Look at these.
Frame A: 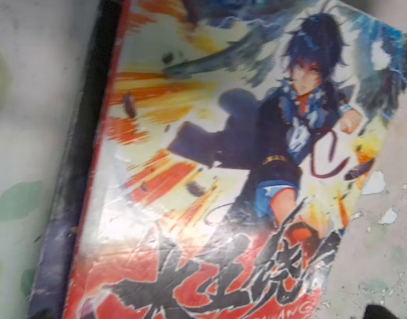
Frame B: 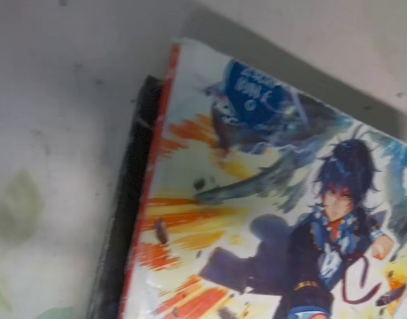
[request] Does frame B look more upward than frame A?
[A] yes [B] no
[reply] A
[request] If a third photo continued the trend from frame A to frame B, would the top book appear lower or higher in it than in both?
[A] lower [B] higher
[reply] A
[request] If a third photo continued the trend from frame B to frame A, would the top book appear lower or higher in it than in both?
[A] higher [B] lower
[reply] A
